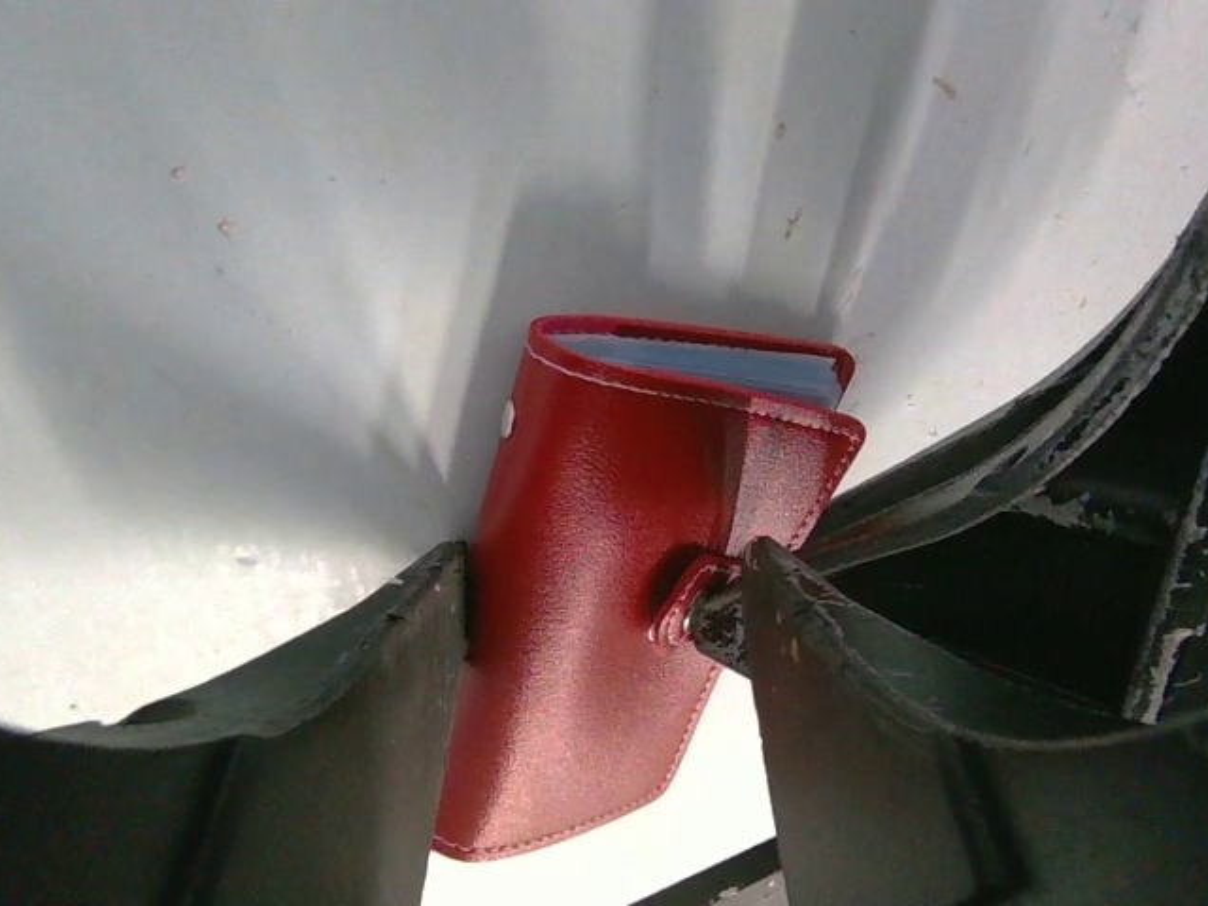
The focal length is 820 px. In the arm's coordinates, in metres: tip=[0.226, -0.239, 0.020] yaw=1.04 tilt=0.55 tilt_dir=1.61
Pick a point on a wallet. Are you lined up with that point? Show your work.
Wallet: pixel (674, 453)
Where the gripper would land: (603, 557)
Error right in the picture ≈ 0.013 m
Error up in the picture ≈ 0.019 m
Picture right, in the arm's axes = (cos(yaw), sin(yaw)) = (cos(1.04), sin(1.04)) = (0.506, 0.862)
Picture up, in the arm's axes = (-sin(yaw), cos(yaw)) = (-0.862, 0.506)
Move = error right × picture right + error up × picture up = 0.013 × (0.506, 0.862) + 0.019 × (-0.862, 0.506) = (-0.010, 0.021) m
New position = tip + move = (0.226, -0.239) + (-0.010, 0.021) = (0.216, -0.218) m
Distance to move = √((-0.010)² + 0.021²) = 0.023 m
Lined up (within 0.02 m)? 0.023 ≥ 0.02, so no
